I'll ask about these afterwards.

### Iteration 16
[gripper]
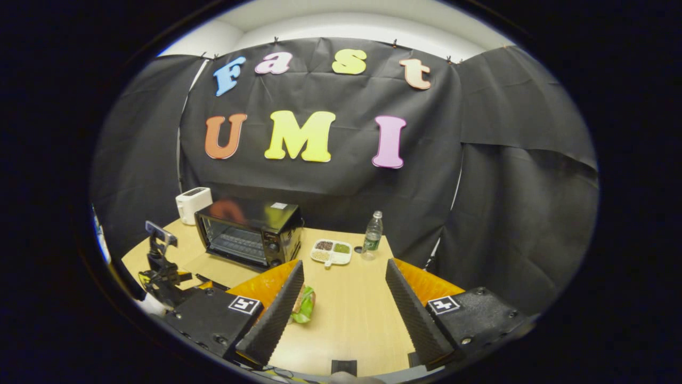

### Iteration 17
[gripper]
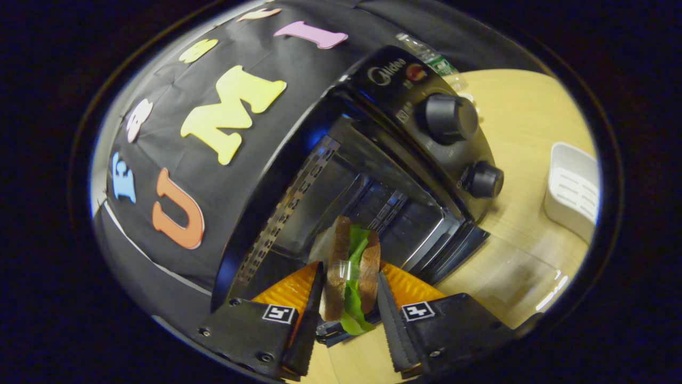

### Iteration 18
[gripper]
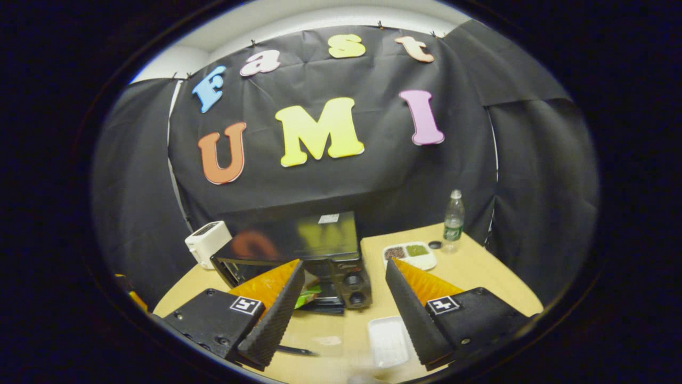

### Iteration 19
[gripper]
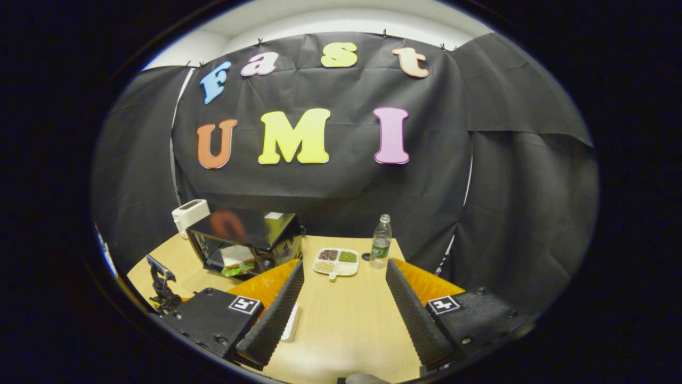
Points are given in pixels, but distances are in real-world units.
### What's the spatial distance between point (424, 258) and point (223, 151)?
Approx. 132.8 cm

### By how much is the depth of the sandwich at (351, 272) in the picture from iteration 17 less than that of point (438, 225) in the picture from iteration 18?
49.7 cm

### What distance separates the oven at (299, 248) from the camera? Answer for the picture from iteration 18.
Approx. 30.2 cm

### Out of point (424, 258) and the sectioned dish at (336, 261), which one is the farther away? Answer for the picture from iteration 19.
Point (424, 258)

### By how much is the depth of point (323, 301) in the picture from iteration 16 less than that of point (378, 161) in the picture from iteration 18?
27.9 cm

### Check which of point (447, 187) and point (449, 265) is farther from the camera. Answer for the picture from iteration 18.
Point (447, 187)

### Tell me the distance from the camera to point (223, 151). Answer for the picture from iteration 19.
Approx. 73.2 cm

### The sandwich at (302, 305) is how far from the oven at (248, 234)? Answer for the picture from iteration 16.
Approx. 44.4 cm

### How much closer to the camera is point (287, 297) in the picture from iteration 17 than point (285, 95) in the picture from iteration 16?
65.6 cm

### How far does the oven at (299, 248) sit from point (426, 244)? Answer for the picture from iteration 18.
Approx. 42.2 cm

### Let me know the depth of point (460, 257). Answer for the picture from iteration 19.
Approx. 72.0 cm

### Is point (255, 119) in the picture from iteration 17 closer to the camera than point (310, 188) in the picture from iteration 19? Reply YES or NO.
YES

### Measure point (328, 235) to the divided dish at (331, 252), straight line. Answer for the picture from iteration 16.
Approx. 15.0 cm

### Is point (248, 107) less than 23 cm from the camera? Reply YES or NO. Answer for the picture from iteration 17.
NO

